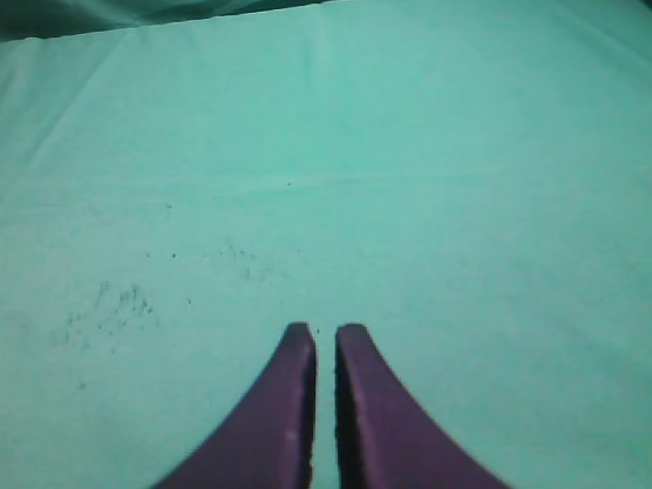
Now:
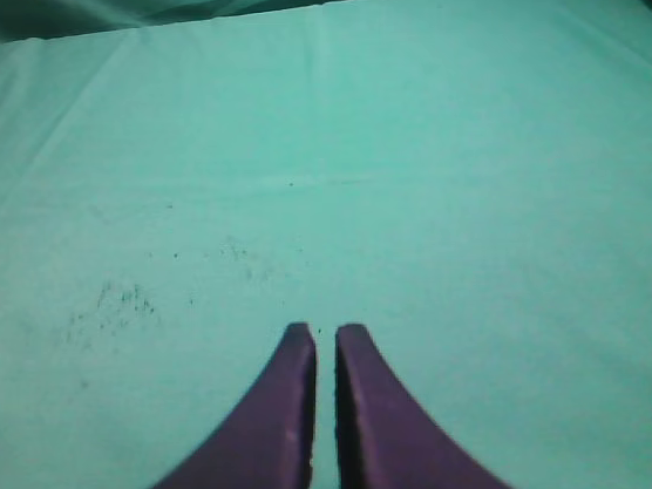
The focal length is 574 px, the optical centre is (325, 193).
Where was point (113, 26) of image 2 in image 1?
[111, 25]
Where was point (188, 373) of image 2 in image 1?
[186, 374]
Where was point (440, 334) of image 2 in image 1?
[439, 335]
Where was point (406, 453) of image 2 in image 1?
on the gripper
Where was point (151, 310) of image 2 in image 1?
[149, 310]
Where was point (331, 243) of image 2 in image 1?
[329, 243]
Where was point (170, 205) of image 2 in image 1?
[168, 205]
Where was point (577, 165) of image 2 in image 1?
[576, 165]
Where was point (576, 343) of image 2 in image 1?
[575, 343]
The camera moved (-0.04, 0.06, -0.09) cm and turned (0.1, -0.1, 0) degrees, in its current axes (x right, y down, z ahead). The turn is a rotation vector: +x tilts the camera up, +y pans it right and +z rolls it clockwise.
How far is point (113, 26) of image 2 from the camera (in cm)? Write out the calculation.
Same point in image 1: (111, 25)
Lens distortion: small
Without the rotation = (111, 25) rotated by (-0.1, 0.1, 0) degrees = (112, 26)
Disparity in x = 112 − 113 = -1 px, too small to triangulate
Depth ≈ 74.6 cm
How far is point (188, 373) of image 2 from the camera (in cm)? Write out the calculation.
Same point in image 1: (186, 374)
Lens distortion: small
Without the rotation = (186, 374) rotated by (-0.1, 0.1, 0) degrees = (187, 375)
Disparity in y = 375 − 373 = 2 px, too small to triangulate
Depth ≈ 28.8 cm
